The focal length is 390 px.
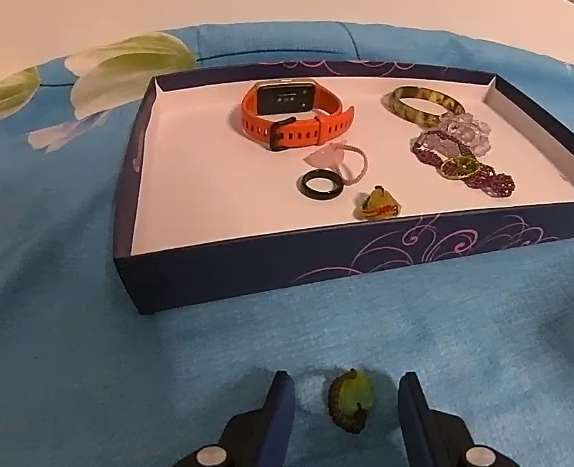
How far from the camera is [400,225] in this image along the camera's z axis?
0.144m

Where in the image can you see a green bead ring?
(352, 395)

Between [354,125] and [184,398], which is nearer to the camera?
[184,398]

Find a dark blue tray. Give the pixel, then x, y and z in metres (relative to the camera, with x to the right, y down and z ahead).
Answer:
[355,267], at (0.028, 0.014, 0.158)

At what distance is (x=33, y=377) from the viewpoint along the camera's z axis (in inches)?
4.83

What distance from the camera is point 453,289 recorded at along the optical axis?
15.7 cm

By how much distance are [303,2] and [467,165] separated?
0.758 feet

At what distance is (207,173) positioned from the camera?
213 millimetres

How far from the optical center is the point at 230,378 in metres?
0.127

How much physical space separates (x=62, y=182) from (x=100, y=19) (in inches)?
7.50

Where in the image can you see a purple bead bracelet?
[462,168]

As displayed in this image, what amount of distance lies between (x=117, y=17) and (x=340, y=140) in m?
0.251

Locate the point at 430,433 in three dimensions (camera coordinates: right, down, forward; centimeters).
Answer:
(3.3, 4.7, 7.7)

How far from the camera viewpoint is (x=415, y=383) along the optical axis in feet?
0.332

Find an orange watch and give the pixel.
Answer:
(296, 113)

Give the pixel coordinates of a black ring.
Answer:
[321, 185]

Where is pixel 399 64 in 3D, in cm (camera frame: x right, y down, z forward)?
(8.7, -14.2, 28.9)

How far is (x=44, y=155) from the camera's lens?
24.3 cm

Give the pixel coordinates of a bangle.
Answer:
(422,103)

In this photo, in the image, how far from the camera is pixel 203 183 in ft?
0.677

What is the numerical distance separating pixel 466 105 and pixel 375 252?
0.757 ft

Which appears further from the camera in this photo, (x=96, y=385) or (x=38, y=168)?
(x=38, y=168)

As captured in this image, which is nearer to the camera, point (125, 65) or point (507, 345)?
point (507, 345)
